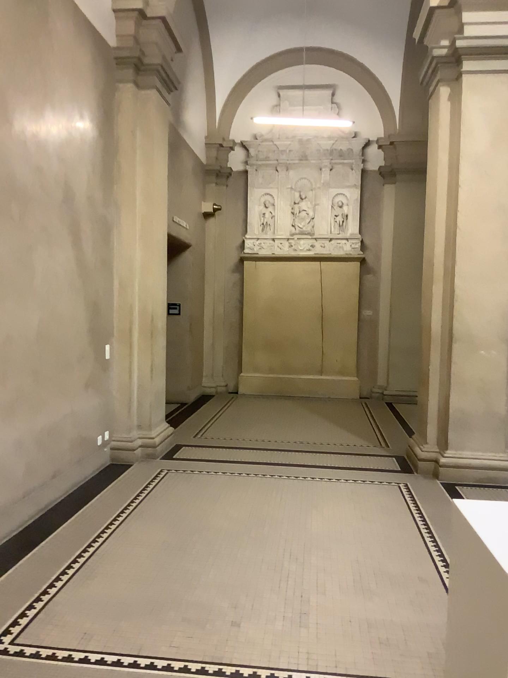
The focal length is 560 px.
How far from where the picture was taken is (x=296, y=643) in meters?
2.73

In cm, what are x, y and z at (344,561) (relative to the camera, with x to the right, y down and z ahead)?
(58, 147, 360)

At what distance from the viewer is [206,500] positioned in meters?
4.60

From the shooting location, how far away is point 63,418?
481cm

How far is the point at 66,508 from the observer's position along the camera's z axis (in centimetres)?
435

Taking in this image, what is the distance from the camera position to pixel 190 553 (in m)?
3.64

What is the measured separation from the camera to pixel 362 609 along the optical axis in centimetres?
304

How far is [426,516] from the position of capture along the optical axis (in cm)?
437

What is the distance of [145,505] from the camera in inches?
175

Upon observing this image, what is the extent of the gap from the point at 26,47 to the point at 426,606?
4.48m

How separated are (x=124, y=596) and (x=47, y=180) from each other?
3.10 metres

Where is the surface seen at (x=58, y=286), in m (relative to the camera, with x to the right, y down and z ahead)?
(-1.60, -0.37, 4.62)

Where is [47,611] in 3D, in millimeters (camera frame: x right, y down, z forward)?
(-1080, 1473, 2957)

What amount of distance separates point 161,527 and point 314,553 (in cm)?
112

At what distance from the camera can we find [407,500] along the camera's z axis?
475 centimetres

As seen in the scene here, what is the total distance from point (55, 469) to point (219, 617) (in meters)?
2.31
